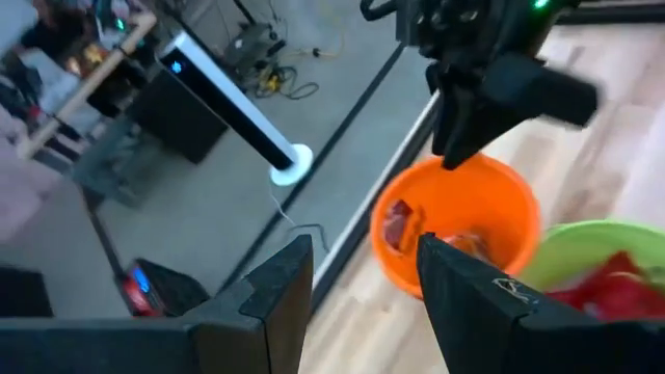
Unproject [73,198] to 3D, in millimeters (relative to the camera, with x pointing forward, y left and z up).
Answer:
(3467, 2731, -90)

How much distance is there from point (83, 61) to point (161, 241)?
1.306 meters

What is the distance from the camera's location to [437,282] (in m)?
0.088

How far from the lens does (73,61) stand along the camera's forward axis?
221.3 cm

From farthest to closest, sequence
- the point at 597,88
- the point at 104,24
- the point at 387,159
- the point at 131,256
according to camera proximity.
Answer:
the point at 131,256
the point at 104,24
the point at 387,159
the point at 597,88

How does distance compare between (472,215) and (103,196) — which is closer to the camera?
(472,215)

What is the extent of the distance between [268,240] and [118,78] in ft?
5.763

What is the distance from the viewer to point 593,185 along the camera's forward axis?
0.420 m

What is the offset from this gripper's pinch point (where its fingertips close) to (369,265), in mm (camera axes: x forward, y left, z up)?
(405, -42, -96)

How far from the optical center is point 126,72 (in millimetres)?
2403

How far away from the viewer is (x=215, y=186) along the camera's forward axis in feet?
7.827

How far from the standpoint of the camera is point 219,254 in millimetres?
1998

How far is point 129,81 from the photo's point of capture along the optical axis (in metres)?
2.486

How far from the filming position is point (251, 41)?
3080 millimetres

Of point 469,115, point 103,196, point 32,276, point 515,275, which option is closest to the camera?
point 469,115

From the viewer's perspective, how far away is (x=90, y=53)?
86.50 inches

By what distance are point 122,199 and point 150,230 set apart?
1.792ft

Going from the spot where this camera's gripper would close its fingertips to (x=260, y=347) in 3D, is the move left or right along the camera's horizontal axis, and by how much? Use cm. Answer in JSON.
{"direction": "left", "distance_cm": 2.3}

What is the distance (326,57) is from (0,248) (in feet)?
13.429

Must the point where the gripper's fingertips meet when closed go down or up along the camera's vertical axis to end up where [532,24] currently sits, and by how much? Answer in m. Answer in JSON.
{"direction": "up", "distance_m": 0.133}

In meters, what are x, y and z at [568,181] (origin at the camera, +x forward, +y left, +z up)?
(0.436, -0.306, 0.012)

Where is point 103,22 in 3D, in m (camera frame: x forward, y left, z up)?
(2.173, 1.516, 1.098)

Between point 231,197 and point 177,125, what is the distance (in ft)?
2.533

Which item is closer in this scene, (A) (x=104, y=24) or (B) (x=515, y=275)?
(B) (x=515, y=275)

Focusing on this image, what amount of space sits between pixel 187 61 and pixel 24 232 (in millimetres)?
3665

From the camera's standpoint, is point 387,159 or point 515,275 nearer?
point 515,275

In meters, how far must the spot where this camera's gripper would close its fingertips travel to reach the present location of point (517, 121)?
0.210
